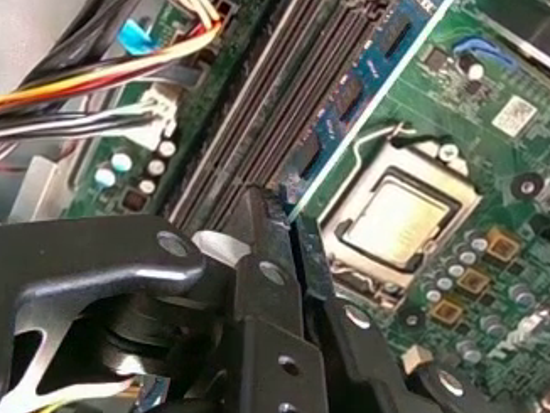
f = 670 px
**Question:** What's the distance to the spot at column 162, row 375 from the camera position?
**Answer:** about 11.8 centimeters

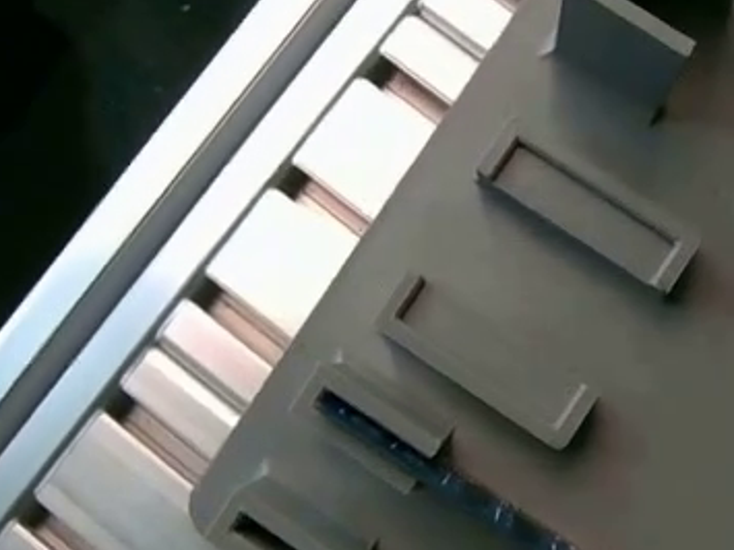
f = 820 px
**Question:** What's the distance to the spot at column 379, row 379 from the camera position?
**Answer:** about 21.6 centimeters

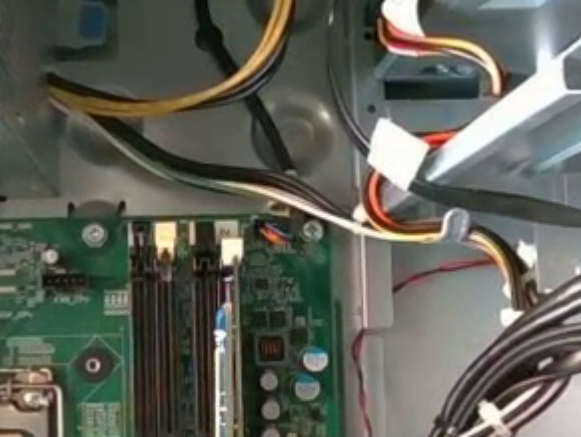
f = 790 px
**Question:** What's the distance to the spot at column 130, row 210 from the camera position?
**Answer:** about 27.3 centimeters

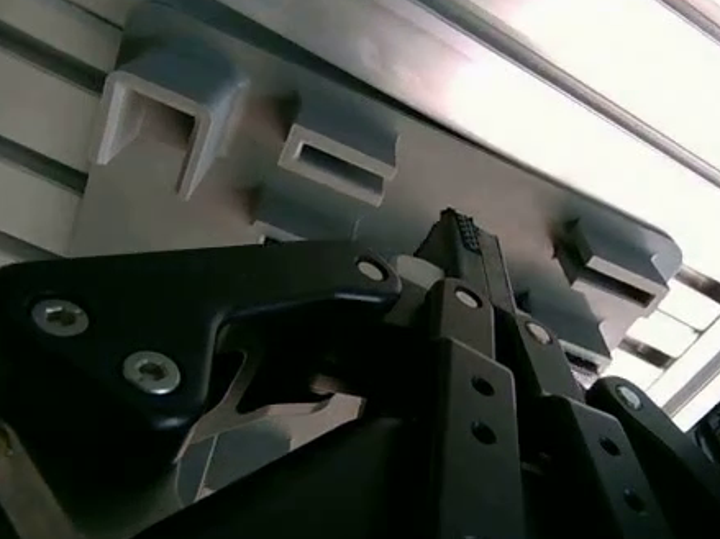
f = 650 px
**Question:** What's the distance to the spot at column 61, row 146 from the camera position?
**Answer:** about 24.0 centimeters

